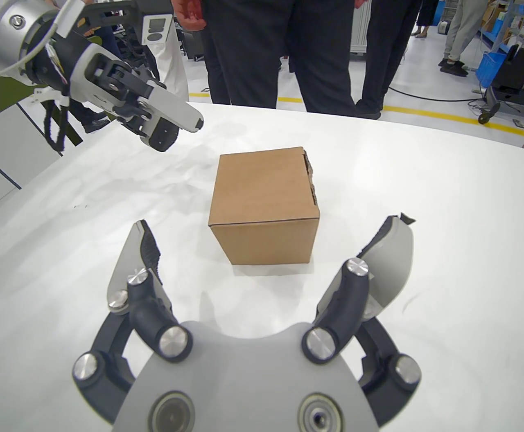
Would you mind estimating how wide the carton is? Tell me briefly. About 8.2 cm.
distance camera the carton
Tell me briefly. Around 15.0 cm.
